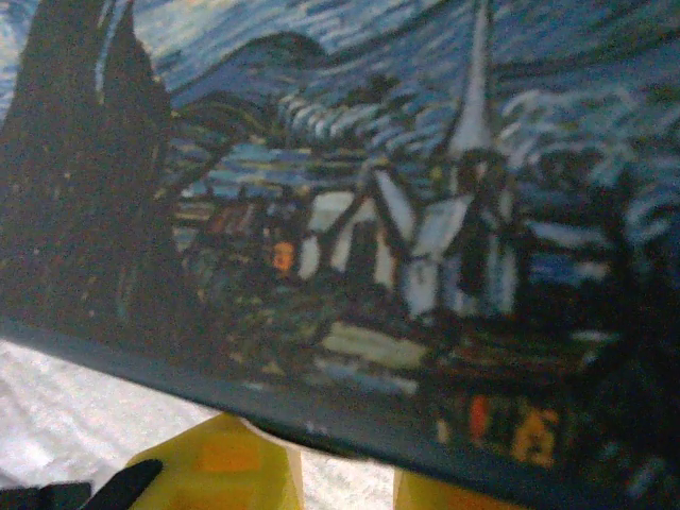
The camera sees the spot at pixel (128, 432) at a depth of 29.3 centimetres.
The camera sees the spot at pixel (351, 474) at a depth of 20.6 centimetres.
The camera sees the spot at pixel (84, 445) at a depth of 32.8 centimetres.
